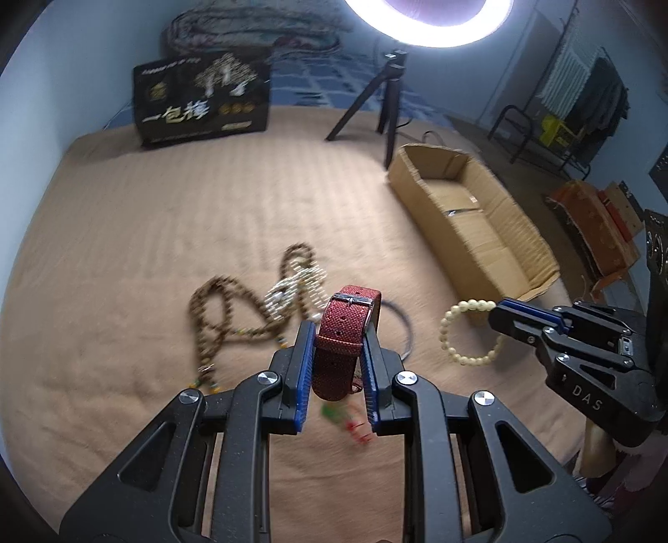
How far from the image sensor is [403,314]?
0.835 feet

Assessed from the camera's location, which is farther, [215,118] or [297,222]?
[215,118]

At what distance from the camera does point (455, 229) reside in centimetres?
24.8

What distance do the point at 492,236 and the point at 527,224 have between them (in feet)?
0.21

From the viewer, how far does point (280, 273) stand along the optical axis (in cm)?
25.4

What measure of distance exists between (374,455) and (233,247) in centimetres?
24.6

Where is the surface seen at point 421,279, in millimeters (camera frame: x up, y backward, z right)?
(-18, -283, 99)

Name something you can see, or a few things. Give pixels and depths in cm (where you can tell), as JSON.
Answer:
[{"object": "red woven watch", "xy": [344, 334], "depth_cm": 10.4}, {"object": "black printed box", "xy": [200, 100], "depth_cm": 30.6}, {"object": "tripod", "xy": [393, 99], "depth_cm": 33.5}, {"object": "pearl strand", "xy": [292, 287]}, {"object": "brown bead necklace", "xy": [217, 309]}]

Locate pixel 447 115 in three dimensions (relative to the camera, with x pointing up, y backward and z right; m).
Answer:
(1.162, -1.640, 0.886)

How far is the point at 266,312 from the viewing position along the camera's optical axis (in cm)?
22.6

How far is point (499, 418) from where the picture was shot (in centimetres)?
5.4

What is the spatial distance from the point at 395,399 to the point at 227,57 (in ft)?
1.48

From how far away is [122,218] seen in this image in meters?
0.24

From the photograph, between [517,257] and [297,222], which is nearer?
[297,222]

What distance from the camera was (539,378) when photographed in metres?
0.24

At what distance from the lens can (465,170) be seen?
15.54 inches

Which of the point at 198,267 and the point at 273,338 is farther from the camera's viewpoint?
the point at 198,267

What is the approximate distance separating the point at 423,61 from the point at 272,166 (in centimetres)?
168.6
